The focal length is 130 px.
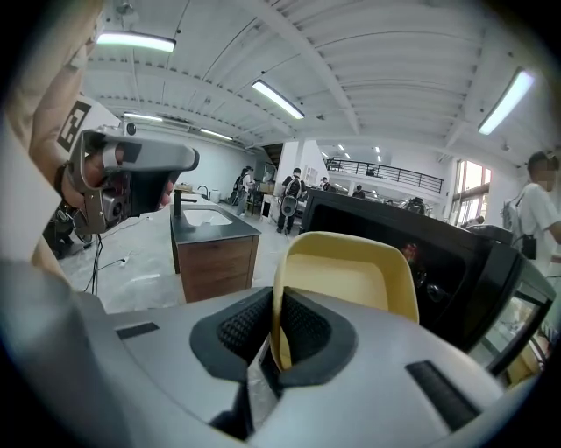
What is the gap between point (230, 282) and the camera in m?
0.794

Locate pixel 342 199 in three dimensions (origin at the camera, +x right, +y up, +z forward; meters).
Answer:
(0.135, 0.048, 0.264)

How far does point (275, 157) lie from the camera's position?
16.078ft

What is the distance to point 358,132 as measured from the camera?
230.6 centimetres

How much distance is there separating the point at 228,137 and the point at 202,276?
5233 mm

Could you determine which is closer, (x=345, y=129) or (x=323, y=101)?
(x=323, y=101)

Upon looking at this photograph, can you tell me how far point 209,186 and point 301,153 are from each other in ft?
12.940

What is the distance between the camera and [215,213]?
1127mm

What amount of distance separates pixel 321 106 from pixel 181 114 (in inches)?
149.34

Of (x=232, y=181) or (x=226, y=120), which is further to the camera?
(x=232, y=181)

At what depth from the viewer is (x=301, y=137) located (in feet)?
11.031

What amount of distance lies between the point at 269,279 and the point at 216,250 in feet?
3.624

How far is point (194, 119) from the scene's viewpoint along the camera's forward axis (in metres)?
2.951

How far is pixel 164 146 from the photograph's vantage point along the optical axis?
9.1cm

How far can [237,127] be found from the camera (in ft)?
12.677

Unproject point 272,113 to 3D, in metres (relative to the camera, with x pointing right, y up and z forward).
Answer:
(-0.170, 2.753, 2.774)

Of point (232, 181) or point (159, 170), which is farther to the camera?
point (232, 181)

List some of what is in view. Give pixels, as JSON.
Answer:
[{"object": "fridge", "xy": [421, 254]}, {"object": "container", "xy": [350, 280]}]
